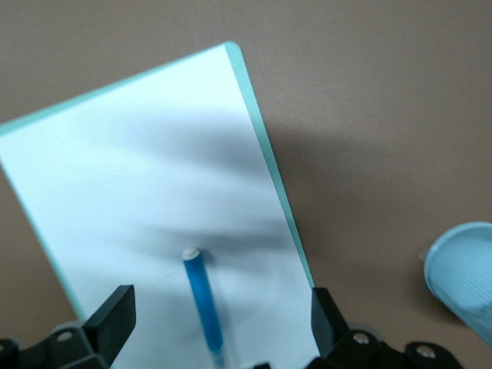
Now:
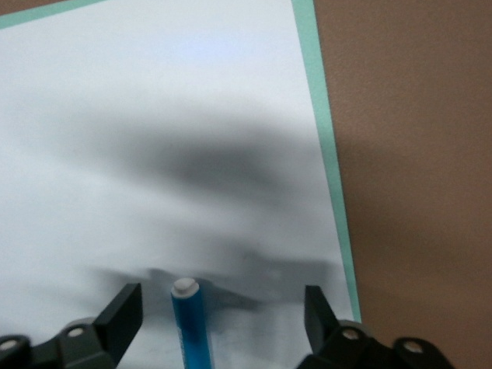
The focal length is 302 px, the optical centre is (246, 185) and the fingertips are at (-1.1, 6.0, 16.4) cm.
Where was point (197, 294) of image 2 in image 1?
[198, 256]
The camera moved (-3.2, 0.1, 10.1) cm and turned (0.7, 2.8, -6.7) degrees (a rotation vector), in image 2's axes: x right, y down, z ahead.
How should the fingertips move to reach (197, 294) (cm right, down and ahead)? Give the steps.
Same point in image 1: (198, 256)
Lens distortion: small
Corrected for the turn = (198, 256) rotated by (-0.7, -2.8, 6.7) degrees = (174, 254)
Shift in y = 254 − 294 = -40 px
Pixels from centre = 254 − 185 = 69 px
Depth = (focal length × move down − pixels from centre × move ahead) ÷ shift = (302 × 0.1 − 69 × 10.1) ÷ (-40) = (30.2 − 696.9) ÷ (-40) = -666.7 ÷ (-40) = 16.7 cm
Right of the camera = (x − centre x) × depth ÷ focal length = (197 − 246) × 16.7 ÷ 302 = -2.7 cm
Down from the camera = (y − centre y) × depth ÷ focal length = (294 − 185) × 16.7 ÷ 302 = 6.0 cm
From the fingertips = (right, down, depth) − fingertips = (-2.7, 6.0, 16.7) − (-1.1, 6.0, 16.4) = (-1.6, 0.0, 0.3) cm
Between the fingers? yes
